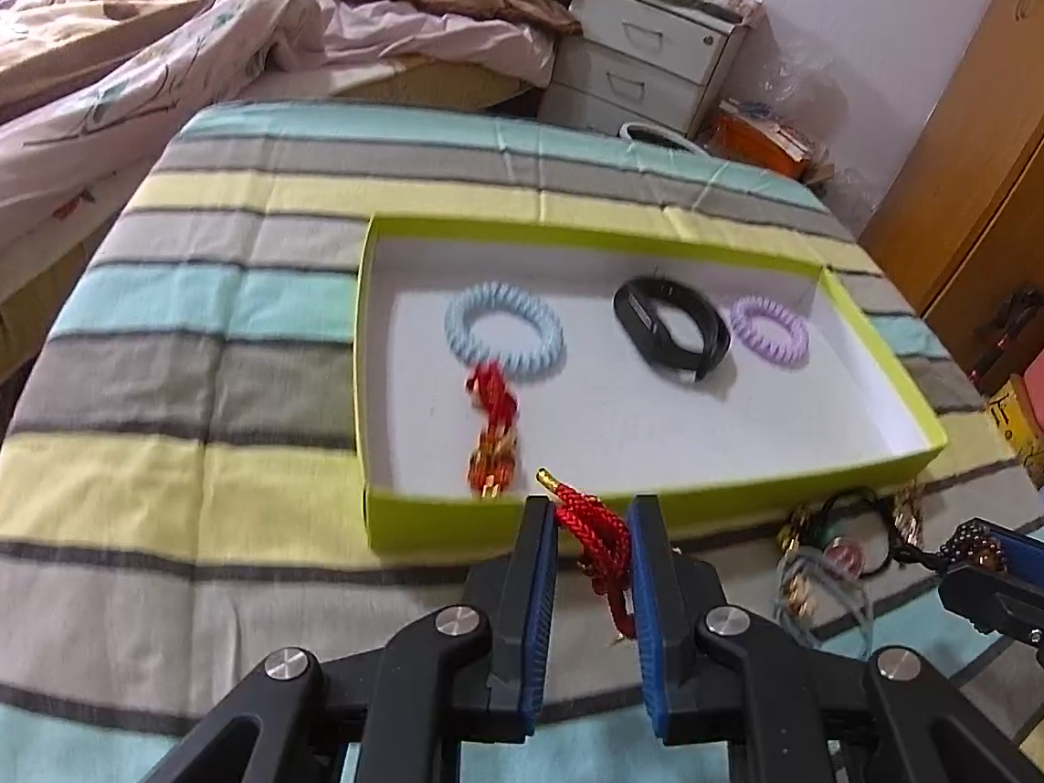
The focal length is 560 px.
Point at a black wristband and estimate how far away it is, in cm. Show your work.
Location: (639, 299)
Edge pixels: (628, 281), (714, 368)
Size in the image = √((714 - 628)² + (368 - 281)²) = 122 px
True size ≈ 6.2 cm
Distance from the camera = focal length × true size / size in the image = 560 × 6.2 / 122 = 28.5 cm
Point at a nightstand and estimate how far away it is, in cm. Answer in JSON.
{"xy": [645, 59], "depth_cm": 120.4}
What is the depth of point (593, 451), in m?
0.22
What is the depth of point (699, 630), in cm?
7.8
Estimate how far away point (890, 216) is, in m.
1.43
